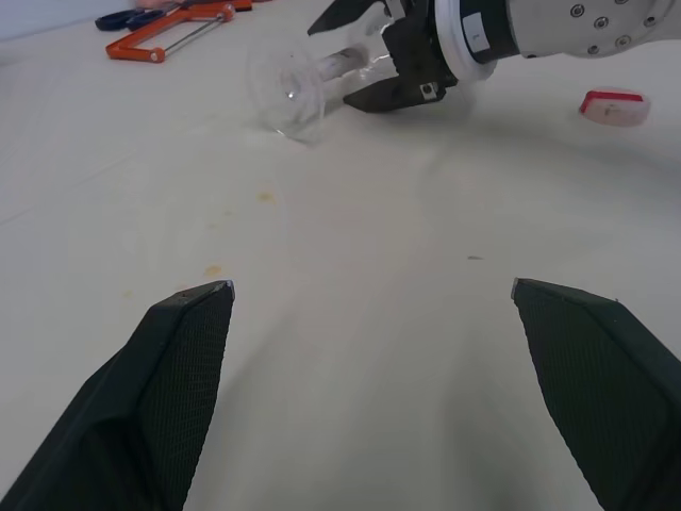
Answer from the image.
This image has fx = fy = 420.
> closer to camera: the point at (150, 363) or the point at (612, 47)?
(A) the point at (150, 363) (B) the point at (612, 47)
A
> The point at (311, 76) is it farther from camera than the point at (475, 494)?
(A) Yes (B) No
A
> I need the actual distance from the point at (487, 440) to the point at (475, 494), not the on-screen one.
17 mm
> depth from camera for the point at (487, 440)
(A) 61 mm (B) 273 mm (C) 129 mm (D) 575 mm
C
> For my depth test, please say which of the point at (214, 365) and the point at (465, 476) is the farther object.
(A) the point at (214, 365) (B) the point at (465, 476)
B
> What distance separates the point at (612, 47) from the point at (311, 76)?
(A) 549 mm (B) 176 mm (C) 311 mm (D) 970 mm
B
